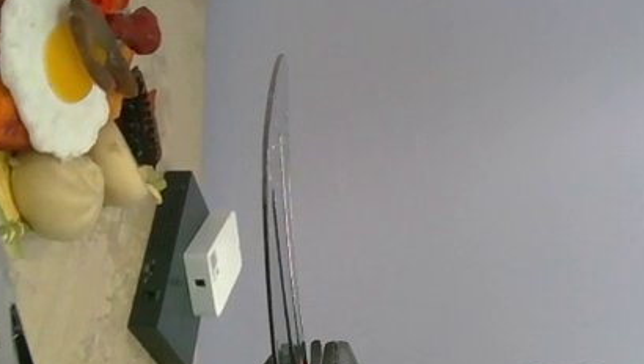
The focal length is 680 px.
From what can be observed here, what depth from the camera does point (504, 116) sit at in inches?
30.40

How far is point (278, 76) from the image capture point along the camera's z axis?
806 mm

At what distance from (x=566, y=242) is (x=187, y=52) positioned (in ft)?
1.492

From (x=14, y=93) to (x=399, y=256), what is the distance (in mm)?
505

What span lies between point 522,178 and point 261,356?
35.9 cm

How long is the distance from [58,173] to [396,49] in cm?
51.4

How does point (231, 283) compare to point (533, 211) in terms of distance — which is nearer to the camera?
point (231, 283)

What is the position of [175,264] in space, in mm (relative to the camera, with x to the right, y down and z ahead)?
(-125, 71, 580)

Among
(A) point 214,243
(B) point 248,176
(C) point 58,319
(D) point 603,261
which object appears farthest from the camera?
(B) point 248,176

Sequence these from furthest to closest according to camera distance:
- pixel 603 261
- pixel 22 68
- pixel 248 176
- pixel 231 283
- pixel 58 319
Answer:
pixel 248 176, pixel 603 261, pixel 231 283, pixel 58 319, pixel 22 68

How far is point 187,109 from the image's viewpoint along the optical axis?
700mm

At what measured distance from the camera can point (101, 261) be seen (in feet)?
1.635

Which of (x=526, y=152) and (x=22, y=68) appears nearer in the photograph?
(x=22, y=68)

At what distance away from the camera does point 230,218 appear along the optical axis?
0.675m

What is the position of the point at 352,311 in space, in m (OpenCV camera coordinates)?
(0.035, 0.147, 0.757)

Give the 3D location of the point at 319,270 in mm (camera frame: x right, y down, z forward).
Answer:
(-2, 102, 770)

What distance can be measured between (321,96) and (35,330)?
18.64 inches

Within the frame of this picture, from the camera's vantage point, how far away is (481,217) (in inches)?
29.77

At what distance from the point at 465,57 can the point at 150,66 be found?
0.370 meters

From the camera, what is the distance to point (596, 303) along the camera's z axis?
0.722 m

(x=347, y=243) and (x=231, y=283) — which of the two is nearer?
(x=231, y=283)

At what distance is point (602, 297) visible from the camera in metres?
0.722

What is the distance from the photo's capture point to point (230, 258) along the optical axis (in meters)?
0.671
